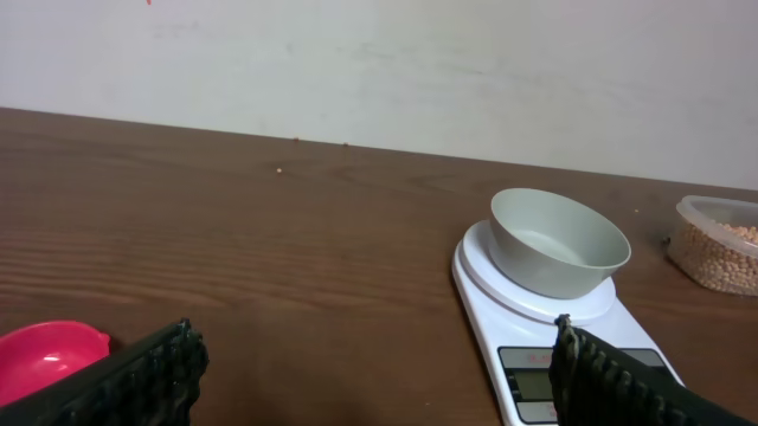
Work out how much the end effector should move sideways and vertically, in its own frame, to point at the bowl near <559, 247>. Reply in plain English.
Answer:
Move 0.175 meters right and 0.125 meters down.
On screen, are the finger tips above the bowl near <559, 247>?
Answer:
No.
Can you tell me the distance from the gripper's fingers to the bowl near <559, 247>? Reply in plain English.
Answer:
The gap is 0.333 meters.
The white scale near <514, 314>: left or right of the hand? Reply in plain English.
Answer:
For the white scale near <514, 314>, it's right.
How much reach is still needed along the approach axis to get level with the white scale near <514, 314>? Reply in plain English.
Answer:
Around 0.175 meters forward.
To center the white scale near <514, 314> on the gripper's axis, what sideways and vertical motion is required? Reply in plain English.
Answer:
You'd move 0.109 meters right and 0.140 meters down.
